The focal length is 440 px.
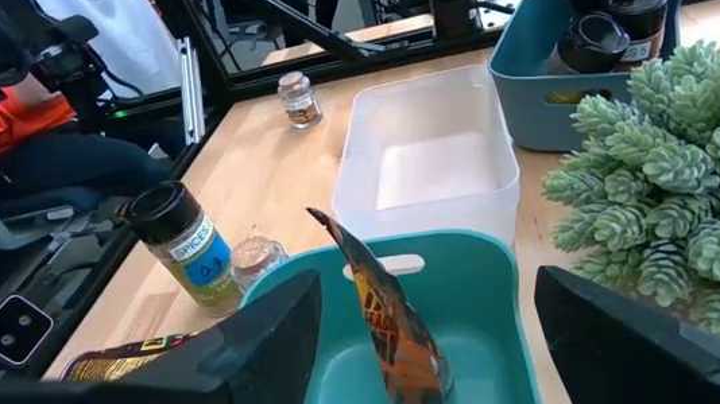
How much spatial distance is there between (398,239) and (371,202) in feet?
0.469

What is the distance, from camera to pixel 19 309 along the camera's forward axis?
14.10 inches

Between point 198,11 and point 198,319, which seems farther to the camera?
point 198,11

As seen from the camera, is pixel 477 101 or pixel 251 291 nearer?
pixel 251 291

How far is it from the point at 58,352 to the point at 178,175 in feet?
0.794

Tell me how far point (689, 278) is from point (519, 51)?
12.36 inches

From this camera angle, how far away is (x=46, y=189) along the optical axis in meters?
1.418

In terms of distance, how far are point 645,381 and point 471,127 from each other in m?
0.385

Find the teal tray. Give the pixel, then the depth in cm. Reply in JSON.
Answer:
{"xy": [495, 264], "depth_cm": 21.7}

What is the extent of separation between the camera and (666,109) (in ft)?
0.599

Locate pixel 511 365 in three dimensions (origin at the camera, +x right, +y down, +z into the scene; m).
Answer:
(0.081, 0.087, 0.226)

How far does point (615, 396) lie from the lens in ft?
0.235

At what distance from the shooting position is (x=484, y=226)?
0.283 meters

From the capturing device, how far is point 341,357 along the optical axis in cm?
27.3

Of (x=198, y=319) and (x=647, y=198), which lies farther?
(x=198, y=319)

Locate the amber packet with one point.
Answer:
[393, 315]

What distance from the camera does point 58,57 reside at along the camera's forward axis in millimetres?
657

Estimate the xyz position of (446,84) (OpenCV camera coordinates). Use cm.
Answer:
(8.2, -11.0, 40.9)

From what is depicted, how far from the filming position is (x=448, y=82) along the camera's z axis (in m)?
0.408
